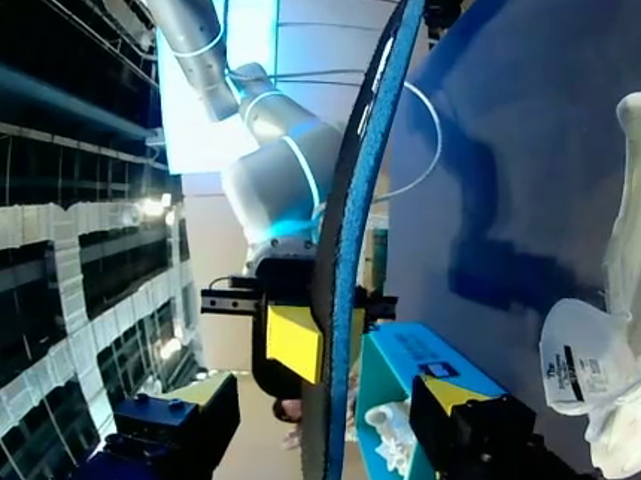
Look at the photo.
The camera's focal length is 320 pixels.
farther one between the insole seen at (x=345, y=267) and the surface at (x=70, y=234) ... the surface at (x=70, y=234)
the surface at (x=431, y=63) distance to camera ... 0.62 m
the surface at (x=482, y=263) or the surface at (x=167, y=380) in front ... the surface at (x=482, y=263)
